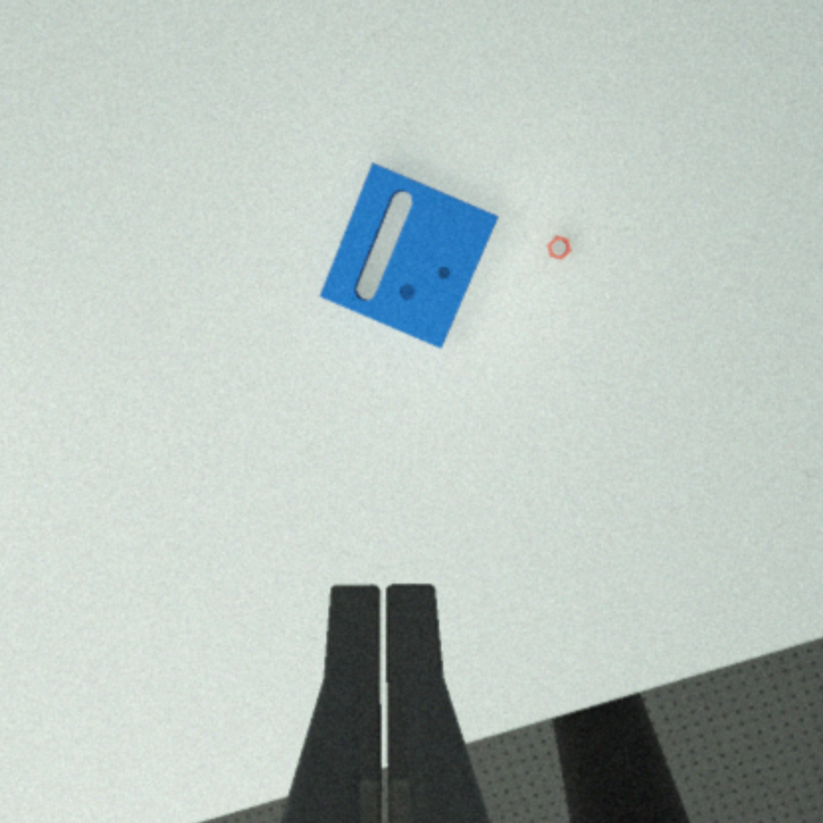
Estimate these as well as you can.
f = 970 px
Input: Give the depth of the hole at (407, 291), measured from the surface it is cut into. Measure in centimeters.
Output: 0.5 centimeters
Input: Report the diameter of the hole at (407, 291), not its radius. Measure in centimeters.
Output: 0.7 centimeters
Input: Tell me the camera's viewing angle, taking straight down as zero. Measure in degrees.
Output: 9°
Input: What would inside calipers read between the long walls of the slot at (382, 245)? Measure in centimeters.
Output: 1.0 centimeters
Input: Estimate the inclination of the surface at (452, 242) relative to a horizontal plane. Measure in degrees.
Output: 0°
